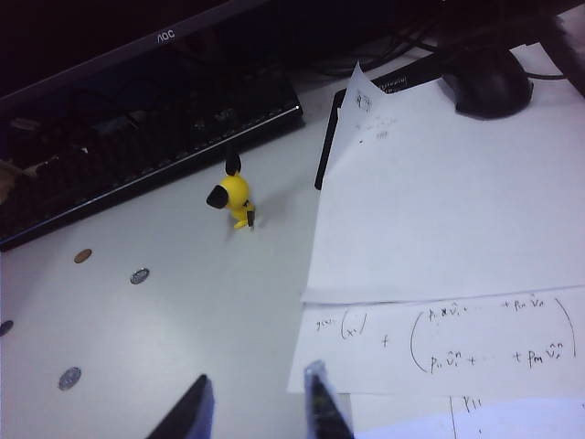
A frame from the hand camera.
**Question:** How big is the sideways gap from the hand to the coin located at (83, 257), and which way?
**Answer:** The horizontal offset in the image from the tool tip to the coin located at (83, 257) is 23.3cm to the left.

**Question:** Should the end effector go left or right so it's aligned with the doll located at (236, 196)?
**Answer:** In this image, the doll located at (236, 196) sits on the gripper's left.

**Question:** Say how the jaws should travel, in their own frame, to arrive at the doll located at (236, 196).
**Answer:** The fingertips will meet the doll located at (236, 196) after a gripper-frame move of 5.2cm to the left, 9.7cm down and 26.7cm forward.

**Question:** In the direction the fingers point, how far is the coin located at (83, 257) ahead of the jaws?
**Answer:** The forward offset of the coin located at (83, 257) from the gripper's fingertips along the approach axis is 30.3cm.

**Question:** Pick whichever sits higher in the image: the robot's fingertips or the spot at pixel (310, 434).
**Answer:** In the image, the robot's fingertips appear higher than the spot at pixel (310, 434).

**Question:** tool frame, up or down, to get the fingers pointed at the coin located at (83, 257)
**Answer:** For pointing at the coin located at (83, 257), the required vertical shift in the gripper's own frame is down.

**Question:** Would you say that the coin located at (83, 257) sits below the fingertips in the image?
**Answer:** No.

